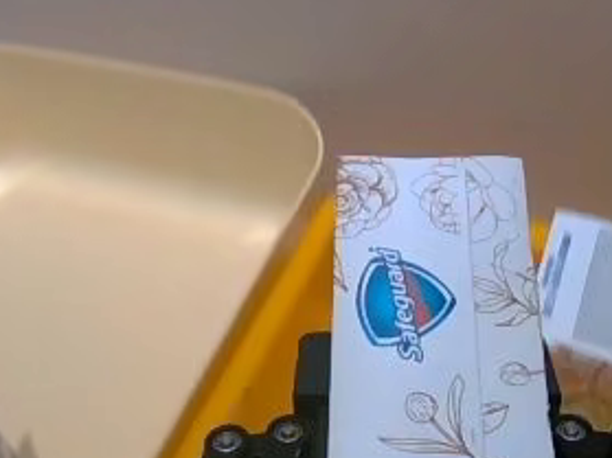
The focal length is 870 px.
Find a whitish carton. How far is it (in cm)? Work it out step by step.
Location: (437, 334)
Endpoints: (332, 352), (545, 352)
Size in the image = 545 − 332 = 213 px
Real size ≈ 3.6 cm
Distance from the camera = focal length × real size ÷ size in the image = 870 × 3.6 ÷ 213 = 14.7 cm
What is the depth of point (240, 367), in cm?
30.3
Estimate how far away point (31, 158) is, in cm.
48.9
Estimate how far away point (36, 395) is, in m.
0.383
